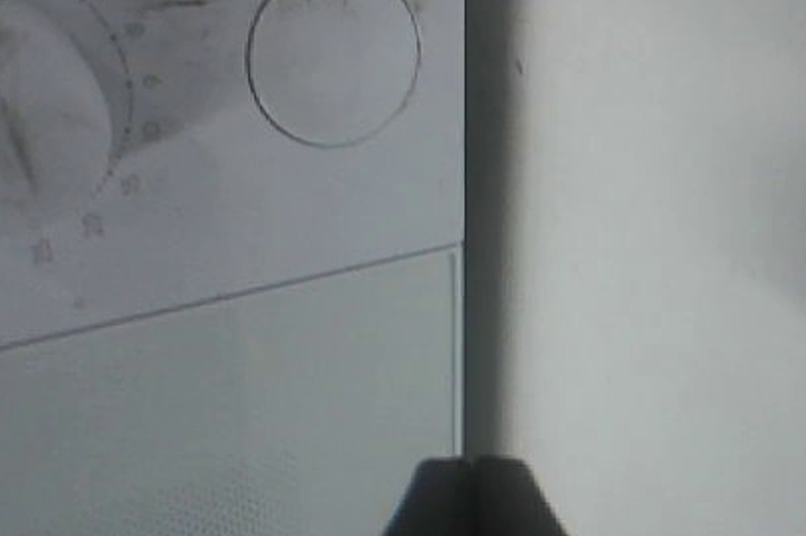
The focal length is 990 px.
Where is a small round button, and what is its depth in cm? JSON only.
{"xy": [336, 48], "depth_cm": 19.4}
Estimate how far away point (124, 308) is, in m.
0.195
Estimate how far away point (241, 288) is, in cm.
20.5
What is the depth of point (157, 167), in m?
0.186
